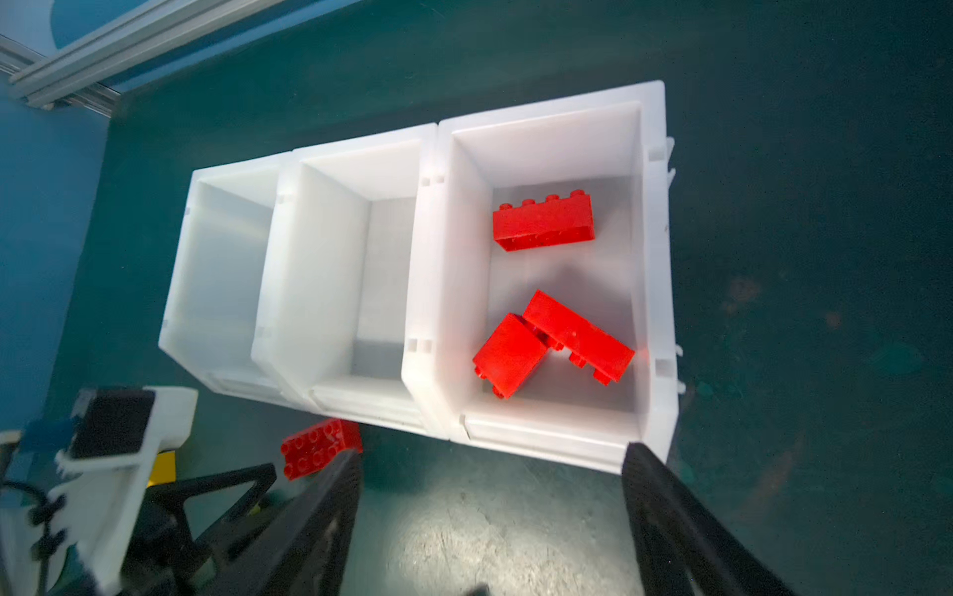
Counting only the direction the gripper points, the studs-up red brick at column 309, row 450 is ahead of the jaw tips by 12.1 cm.
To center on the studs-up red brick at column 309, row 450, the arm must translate left.
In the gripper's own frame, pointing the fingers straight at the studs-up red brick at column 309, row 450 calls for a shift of 13.4 cm left and 15.1 cm down.
